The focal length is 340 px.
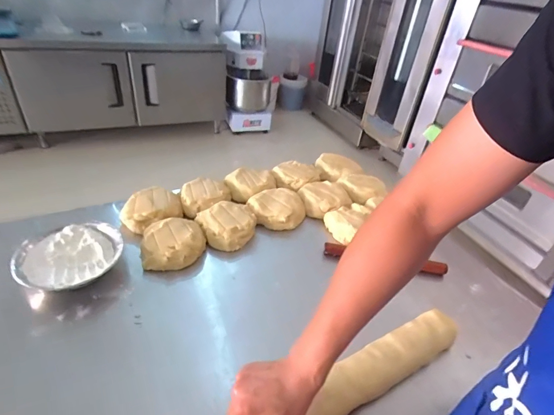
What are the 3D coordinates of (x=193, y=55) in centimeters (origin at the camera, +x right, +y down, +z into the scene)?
(-63.8, -116.5, 258.7)

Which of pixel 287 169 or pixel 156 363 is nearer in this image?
pixel 156 363

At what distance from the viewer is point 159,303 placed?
0.65m

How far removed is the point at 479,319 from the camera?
2.157ft

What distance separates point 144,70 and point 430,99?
6.369 ft

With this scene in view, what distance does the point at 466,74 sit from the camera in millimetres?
1904

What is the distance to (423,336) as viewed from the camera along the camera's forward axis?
591 millimetres

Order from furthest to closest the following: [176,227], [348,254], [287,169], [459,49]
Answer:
[459,49]
[287,169]
[176,227]
[348,254]

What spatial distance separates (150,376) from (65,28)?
244.1cm

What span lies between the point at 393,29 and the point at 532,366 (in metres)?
2.59

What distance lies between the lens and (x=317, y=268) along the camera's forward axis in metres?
0.77

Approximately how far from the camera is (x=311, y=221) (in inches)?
34.95

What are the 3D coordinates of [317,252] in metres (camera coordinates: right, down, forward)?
(0.097, 0.108, 0.814)

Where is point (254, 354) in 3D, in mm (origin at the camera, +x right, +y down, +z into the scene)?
(-38, 253, 578)

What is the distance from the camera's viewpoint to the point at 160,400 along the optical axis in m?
0.50

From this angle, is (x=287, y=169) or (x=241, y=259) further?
(x=287, y=169)

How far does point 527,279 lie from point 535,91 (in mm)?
1687

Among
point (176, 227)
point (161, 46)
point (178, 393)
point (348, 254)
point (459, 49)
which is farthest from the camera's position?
point (161, 46)

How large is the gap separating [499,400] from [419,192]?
230 millimetres

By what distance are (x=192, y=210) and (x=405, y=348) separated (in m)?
0.57

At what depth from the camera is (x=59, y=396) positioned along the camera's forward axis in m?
0.48

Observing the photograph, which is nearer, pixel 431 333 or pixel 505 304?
pixel 431 333

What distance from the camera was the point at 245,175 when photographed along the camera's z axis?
3.189 ft
